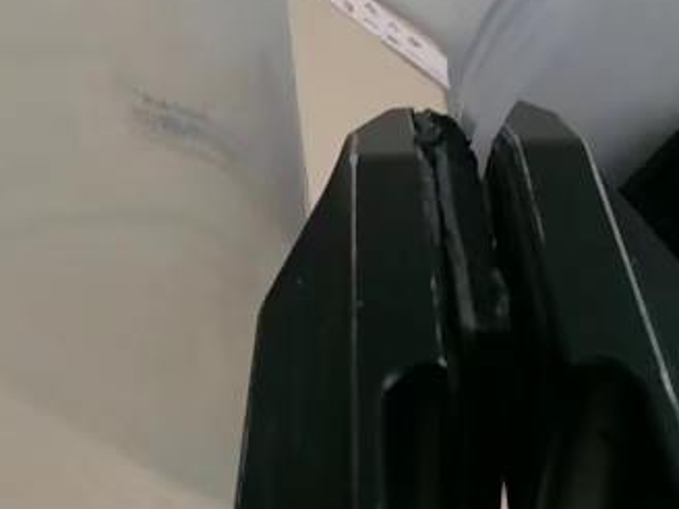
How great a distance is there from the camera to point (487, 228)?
0.227 feet

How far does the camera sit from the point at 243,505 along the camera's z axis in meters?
0.066

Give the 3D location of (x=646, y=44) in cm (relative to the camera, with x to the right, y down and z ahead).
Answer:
(25.3, -17.2, 64.2)

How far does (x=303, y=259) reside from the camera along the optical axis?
67 millimetres

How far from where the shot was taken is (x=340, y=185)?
0.232 ft

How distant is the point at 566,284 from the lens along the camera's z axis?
0.199 feet

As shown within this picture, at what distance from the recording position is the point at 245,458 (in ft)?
0.210

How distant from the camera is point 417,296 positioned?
0.202 feet

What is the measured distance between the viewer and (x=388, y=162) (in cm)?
7.2

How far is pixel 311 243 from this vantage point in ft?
0.221
